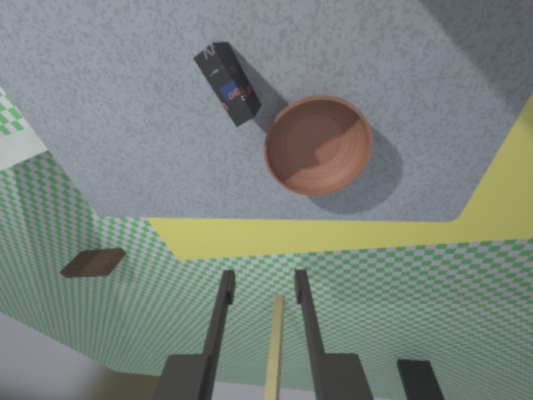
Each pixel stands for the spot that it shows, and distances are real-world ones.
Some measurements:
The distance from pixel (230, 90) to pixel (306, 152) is 13.3 cm.
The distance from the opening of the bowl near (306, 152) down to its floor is 3.3 cm.
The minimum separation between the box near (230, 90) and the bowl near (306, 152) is 2.1 cm.
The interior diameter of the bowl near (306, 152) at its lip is 12.4 cm.
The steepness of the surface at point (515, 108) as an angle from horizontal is 1°.
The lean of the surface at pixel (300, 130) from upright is 90°.
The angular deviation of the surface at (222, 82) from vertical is 90°.
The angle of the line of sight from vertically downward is 38°.
